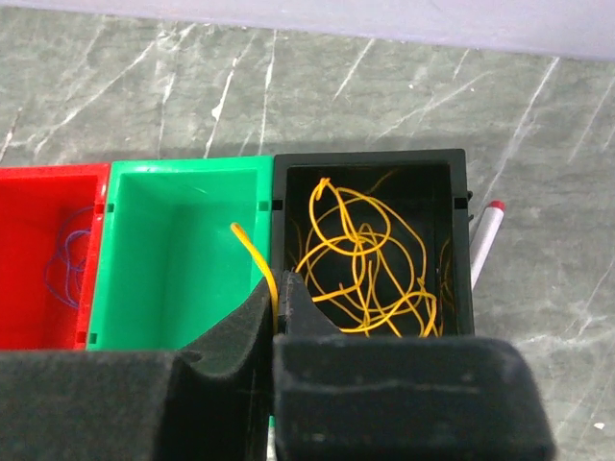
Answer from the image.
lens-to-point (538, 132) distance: 32.7 cm
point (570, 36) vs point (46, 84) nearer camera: point (570, 36)
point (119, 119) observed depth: 40.1 cm
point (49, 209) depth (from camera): 36.6 cm
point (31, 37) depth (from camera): 44.4 cm
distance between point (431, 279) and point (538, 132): 14.5 cm
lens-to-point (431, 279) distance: 31.0 cm
